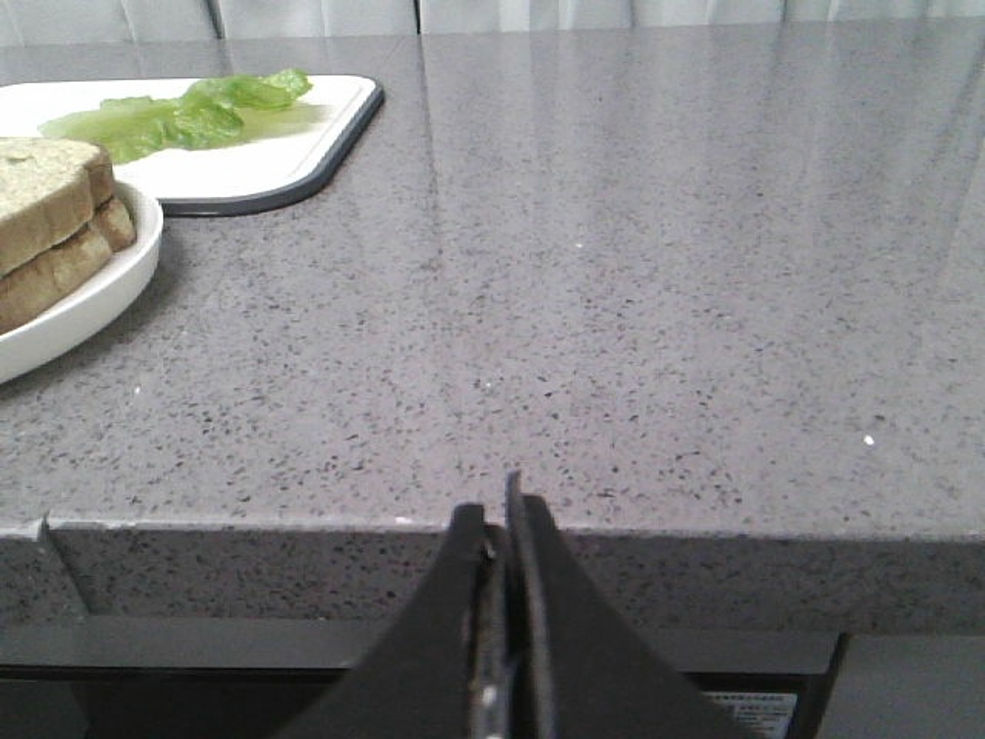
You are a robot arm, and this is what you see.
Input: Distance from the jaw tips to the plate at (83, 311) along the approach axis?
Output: Looks like 14.9 cm.
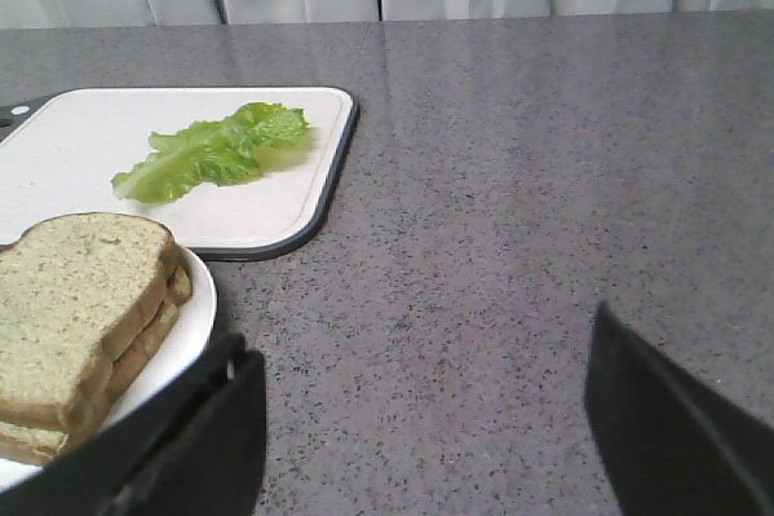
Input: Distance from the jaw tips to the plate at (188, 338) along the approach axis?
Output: Looks like 21.1 cm.
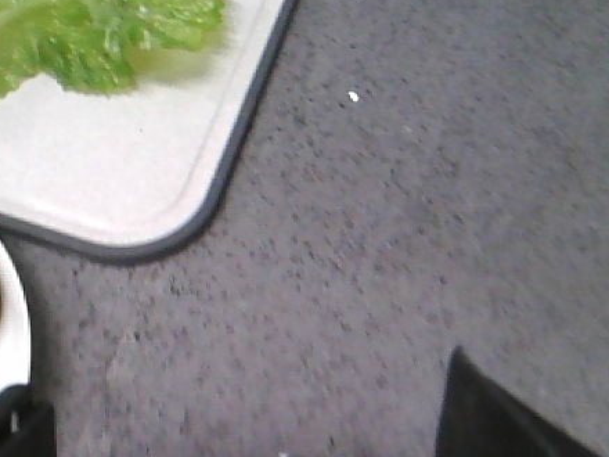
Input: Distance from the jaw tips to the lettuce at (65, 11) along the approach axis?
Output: Looks like 25.1 cm.
